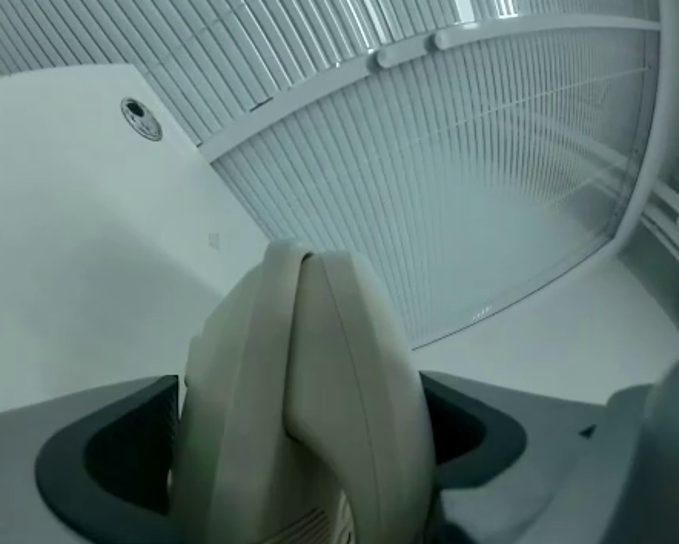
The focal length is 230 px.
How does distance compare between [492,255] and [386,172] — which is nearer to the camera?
[386,172]

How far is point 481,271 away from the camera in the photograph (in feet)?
2.53

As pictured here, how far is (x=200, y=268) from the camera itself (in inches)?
8.52

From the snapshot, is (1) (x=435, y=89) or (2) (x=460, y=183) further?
(2) (x=460, y=183)

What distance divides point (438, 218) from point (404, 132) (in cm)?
24.3

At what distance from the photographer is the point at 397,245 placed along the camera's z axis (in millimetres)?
593

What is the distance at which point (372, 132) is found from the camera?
1.265 ft

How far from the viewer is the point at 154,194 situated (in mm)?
178

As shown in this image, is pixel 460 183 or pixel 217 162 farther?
pixel 460 183

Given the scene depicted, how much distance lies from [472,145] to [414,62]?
0.729 feet

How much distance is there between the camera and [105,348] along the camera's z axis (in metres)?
0.09

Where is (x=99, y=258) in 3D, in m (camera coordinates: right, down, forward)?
(-0.157, -0.007, 0.104)

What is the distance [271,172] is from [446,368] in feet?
3.47

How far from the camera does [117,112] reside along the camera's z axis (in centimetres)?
14.3

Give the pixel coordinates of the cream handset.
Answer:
(314, 377)

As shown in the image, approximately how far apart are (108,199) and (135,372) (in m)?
0.14

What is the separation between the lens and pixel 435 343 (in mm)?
1058

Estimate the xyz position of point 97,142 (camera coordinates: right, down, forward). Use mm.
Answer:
(-202, -113, 116)
